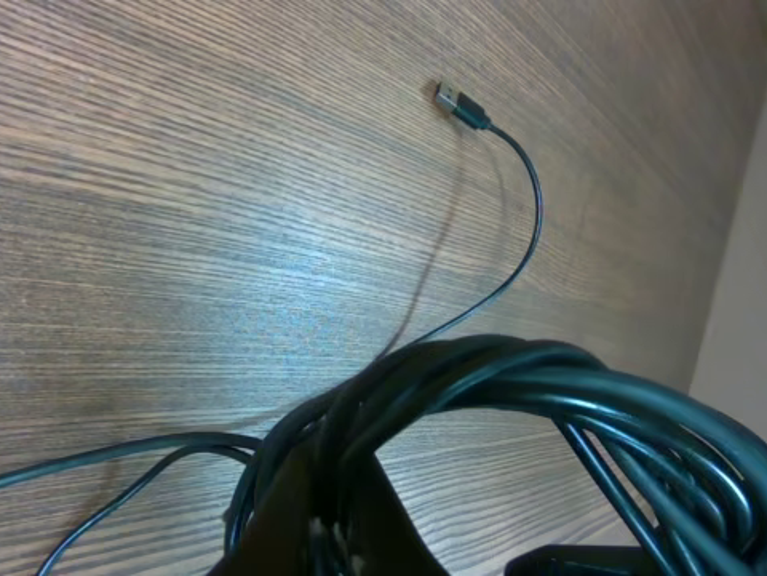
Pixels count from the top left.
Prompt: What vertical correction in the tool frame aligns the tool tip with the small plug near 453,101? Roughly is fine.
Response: In the end effector frame, the vertical misalignment between the approach axis and the small plug near 453,101 is 4 cm up.

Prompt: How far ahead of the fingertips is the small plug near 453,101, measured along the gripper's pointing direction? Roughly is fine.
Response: The axial distance from the jaws to the small plug near 453,101 is 23 cm.

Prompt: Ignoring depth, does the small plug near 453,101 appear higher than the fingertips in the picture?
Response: Yes.

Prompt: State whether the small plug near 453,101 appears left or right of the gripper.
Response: To reach the small plug near 453,101, the hand has to go right.

